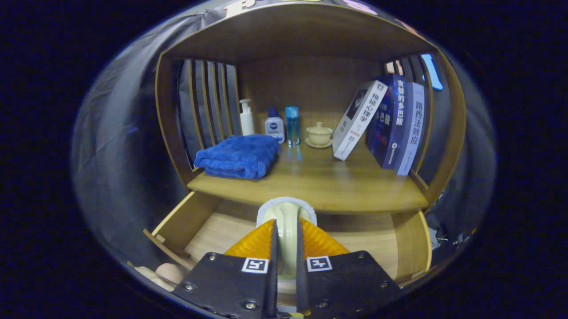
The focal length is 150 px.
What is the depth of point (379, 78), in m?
0.247
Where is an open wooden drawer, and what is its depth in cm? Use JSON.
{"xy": [195, 221], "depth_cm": 28.3}
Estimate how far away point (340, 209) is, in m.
0.212
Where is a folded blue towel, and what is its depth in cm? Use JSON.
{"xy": [239, 156], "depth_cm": 27.7}
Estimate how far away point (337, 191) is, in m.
0.251
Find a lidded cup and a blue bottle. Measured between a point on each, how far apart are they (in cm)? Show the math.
Lidded cup: pixel (319, 134), depth ≈ 39.2 cm
Blue bottle: pixel (292, 126), depth ≈ 41.7 cm
Offset in the image plane ≈ 8.3 cm
Depth offset = 41.7 - 39.2 = 2.5 cm
Total distance = sqrt(offset in the image plane^2 + depth offset^2) = sqrt(8.3^2 + 2.5^2) = 8.7 cm
